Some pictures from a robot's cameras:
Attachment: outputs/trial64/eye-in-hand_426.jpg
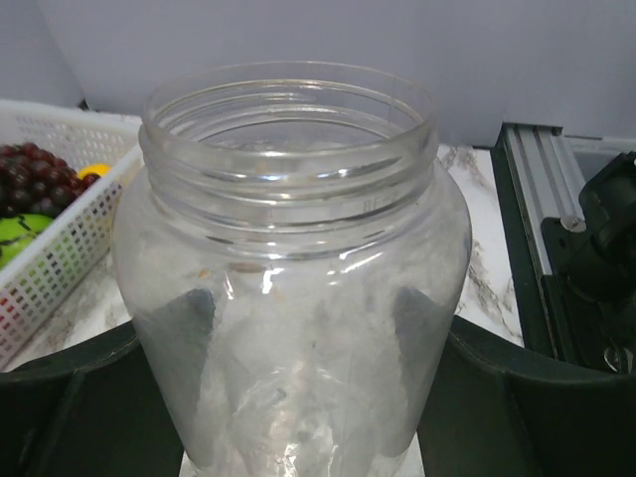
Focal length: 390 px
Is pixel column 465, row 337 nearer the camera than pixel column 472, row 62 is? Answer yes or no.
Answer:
Yes
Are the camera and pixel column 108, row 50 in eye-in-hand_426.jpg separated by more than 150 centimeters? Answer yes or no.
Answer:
No
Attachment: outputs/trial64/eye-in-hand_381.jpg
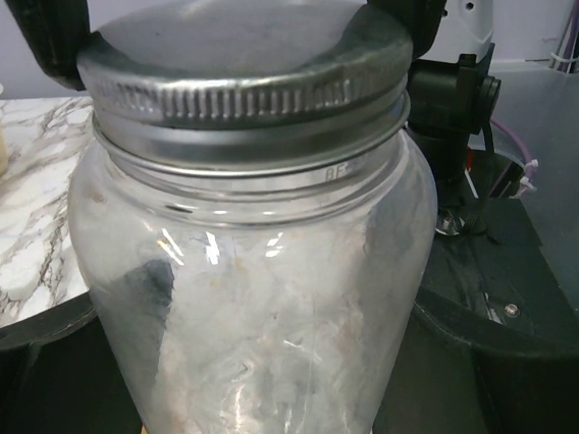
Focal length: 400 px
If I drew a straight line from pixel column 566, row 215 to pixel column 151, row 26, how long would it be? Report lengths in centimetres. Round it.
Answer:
It's about 43 centimeters.
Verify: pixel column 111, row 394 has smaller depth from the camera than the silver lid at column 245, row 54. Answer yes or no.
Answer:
No
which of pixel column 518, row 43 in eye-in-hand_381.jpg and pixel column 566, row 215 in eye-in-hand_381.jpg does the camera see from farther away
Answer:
Probably pixel column 518, row 43 in eye-in-hand_381.jpg.
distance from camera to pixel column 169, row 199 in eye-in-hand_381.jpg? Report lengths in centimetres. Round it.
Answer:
It's 5 centimeters away.
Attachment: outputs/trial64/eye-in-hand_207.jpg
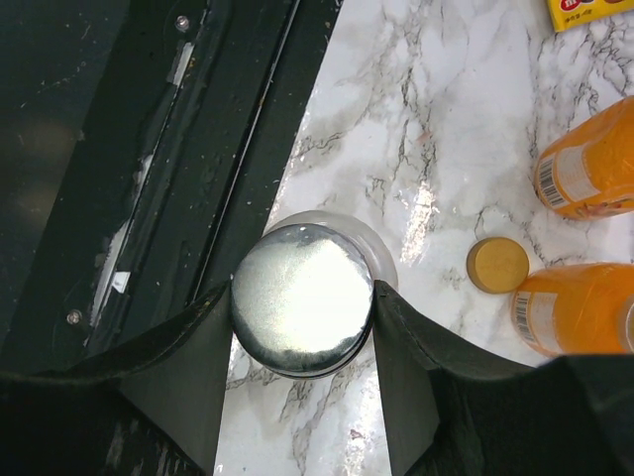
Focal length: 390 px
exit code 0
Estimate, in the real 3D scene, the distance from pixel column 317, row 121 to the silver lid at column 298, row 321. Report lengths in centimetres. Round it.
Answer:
Around 20 centimeters, point to point.
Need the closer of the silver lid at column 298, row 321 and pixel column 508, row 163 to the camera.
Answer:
The silver lid at column 298, row 321, it seems.
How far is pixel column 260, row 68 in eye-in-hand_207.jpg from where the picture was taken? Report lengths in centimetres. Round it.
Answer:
30 centimeters from the camera.
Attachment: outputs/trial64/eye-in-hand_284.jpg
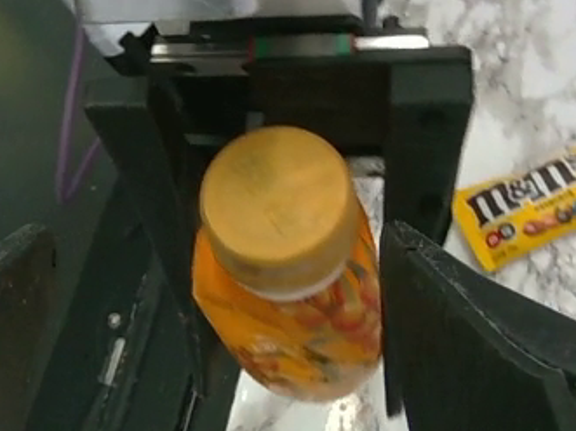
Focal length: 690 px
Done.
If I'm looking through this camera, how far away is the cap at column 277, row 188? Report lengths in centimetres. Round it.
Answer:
17 centimeters from the camera.
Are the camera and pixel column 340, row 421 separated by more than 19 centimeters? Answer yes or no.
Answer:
Yes
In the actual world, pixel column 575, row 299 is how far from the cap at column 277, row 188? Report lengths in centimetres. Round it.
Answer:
Just about 35 centimeters.
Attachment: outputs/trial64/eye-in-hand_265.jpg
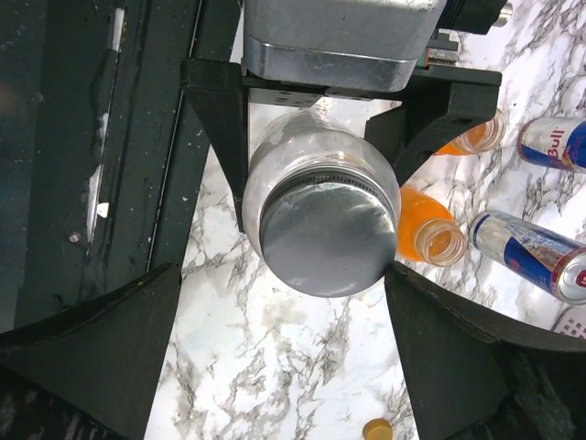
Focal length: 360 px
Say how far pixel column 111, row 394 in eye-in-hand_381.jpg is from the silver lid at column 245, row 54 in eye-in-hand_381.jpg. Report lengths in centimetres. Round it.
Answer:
The distance is about 9 centimeters.
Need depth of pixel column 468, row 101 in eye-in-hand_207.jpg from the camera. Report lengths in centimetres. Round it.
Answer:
I'd say 29 centimeters.
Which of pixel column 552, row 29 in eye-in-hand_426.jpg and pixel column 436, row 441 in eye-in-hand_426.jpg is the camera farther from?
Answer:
Pixel column 552, row 29 in eye-in-hand_426.jpg, by depth.
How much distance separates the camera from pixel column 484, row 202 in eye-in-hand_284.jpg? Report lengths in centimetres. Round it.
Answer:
Roughly 49 centimeters from the viewpoint.
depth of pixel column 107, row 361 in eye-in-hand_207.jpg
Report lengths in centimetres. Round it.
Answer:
Somewhere near 8 centimeters.
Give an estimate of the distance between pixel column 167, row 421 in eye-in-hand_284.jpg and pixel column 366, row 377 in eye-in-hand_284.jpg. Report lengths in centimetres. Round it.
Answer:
That's roughly 31 centimeters.
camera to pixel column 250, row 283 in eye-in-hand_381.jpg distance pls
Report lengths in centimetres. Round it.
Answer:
The depth is 5 centimeters.
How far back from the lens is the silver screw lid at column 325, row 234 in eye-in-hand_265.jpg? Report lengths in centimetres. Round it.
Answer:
Looks like 14 centimeters.
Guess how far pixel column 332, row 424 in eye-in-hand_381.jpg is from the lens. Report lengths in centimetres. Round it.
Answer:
8 centimeters.
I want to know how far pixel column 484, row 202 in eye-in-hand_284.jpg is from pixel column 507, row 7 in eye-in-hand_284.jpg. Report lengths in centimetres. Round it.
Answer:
Best guess: 20 centimeters.
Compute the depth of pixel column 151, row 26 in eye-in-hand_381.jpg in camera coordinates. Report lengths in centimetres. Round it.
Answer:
Roughly 7 centimeters.
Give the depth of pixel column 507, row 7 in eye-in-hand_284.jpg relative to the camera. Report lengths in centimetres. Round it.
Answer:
Close to 58 centimeters.
